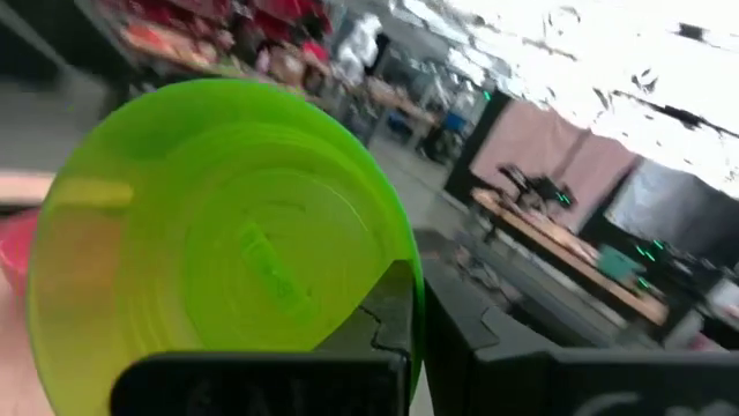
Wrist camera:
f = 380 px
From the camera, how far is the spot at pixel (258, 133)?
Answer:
roughly 0.4 ft
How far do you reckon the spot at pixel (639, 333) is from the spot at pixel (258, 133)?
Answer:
roughly 8.1 ft
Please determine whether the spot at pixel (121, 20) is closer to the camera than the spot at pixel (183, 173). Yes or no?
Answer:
no
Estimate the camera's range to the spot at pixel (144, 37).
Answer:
roughly 7.6 ft
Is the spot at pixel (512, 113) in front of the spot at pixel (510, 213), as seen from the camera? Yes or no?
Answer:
no
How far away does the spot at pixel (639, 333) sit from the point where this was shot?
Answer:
roughly 6.5 ft
